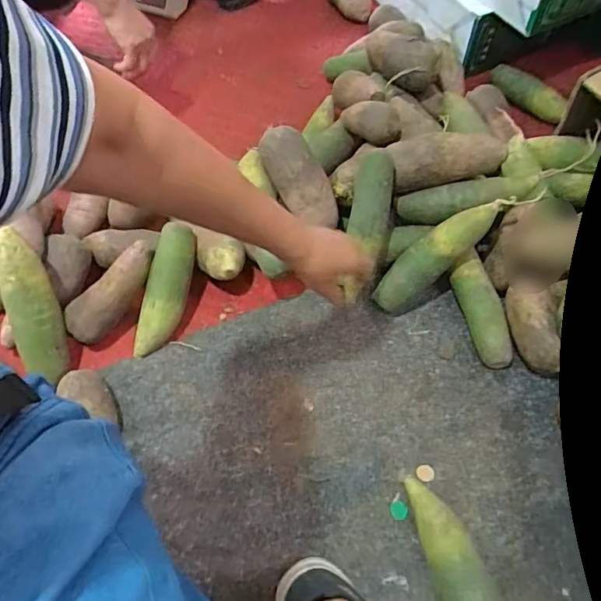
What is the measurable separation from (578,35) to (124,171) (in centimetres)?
88.6

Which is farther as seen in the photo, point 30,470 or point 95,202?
point 95,202

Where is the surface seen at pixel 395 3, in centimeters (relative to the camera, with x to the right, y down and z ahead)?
(19.0, -59.1, 98.3)

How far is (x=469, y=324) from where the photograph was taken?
0.673 metres

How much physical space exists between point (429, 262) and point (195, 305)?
34.6 cm

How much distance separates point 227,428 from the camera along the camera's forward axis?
63.8 cm

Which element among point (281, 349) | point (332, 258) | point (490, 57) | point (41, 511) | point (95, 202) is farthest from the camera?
point (490, 57)

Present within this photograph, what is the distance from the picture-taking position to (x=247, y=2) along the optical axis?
1130mm

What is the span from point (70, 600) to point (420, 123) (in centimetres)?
73.5

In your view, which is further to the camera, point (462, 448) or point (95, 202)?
point (95, 202)

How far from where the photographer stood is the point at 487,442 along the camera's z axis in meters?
0.607

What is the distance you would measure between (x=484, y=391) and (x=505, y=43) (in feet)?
2.135

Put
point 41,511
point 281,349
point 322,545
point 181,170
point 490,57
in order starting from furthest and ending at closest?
point 490,57, point 281,349, point 322,545, point 181,170, point 41,511

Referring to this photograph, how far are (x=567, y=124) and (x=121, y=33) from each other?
70.9 centimetres

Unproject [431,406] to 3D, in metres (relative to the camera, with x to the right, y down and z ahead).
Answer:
(0.171, 0.138, 0.642)

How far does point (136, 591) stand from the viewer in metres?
0.235

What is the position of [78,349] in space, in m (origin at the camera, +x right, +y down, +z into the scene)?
(-0.317, 0.071, 0.705)

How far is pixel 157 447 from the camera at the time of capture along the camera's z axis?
0.629m

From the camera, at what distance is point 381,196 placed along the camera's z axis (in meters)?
0.660

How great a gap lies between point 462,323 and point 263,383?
0.953 feet

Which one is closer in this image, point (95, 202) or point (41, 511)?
point (41, 511)

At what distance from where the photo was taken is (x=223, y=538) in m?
0.569

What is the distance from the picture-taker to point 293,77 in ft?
3.334
